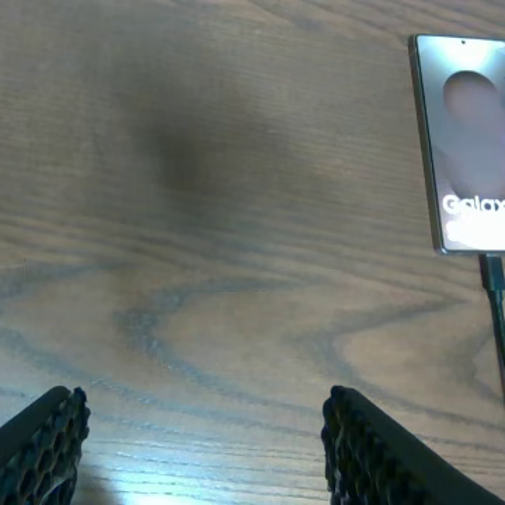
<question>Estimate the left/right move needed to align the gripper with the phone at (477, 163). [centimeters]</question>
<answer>18.5 cm right.</answer>
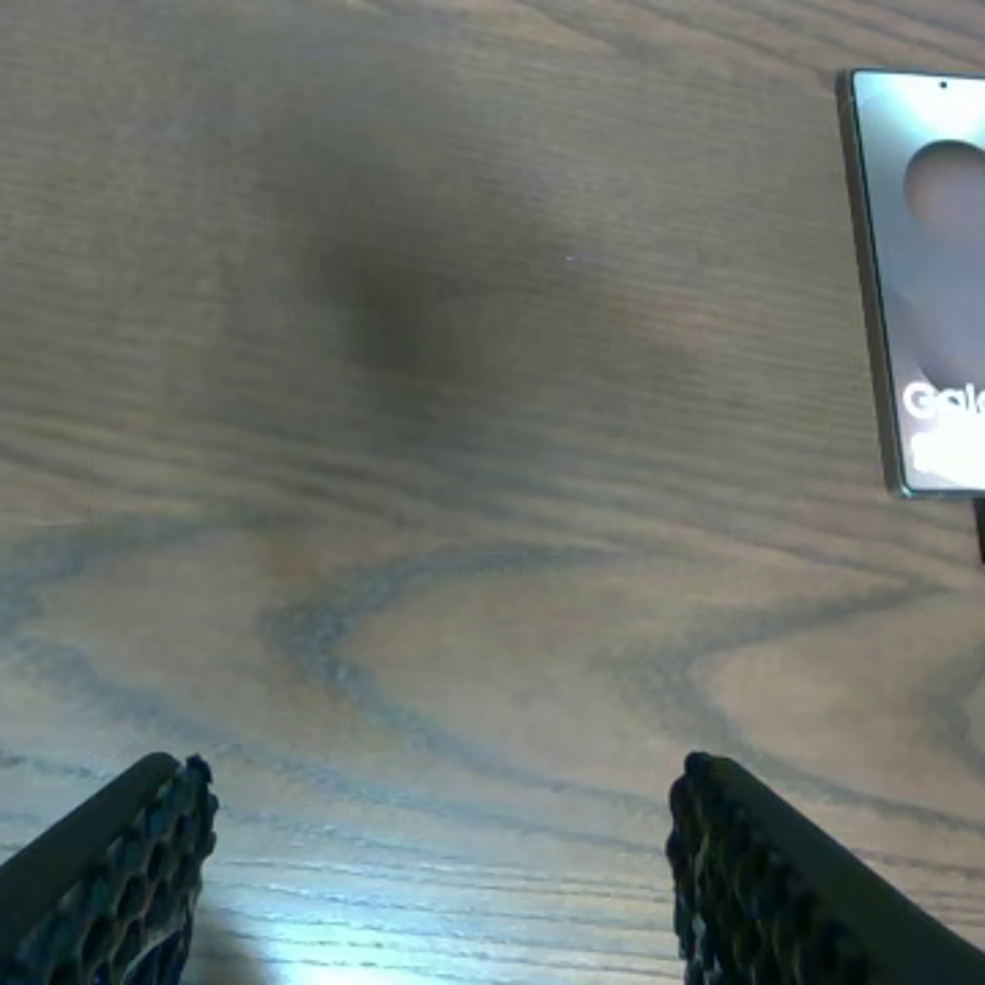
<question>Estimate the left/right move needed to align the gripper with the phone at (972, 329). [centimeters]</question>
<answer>18.5 cm right.</answer>
